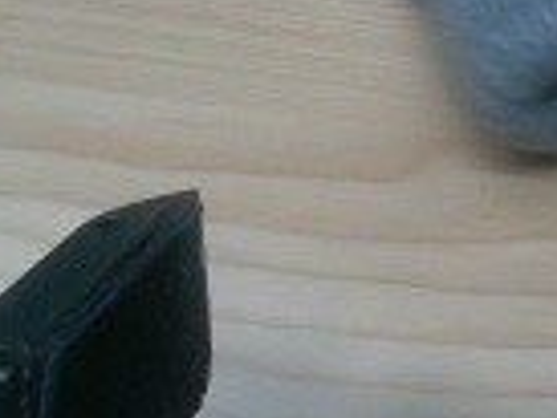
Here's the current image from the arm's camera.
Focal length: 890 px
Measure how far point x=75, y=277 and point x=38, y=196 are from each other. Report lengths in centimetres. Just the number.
9.6
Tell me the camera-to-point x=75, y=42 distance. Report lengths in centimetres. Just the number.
20.3
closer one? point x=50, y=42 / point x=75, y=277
point x=75, y=277
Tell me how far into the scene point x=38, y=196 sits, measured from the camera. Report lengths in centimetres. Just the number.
17.2
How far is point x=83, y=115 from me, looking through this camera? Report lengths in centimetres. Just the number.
18.6
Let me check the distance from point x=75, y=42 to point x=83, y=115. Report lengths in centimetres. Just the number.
2.5
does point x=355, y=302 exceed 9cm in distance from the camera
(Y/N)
Y
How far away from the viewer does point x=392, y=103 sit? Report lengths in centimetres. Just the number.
17.8
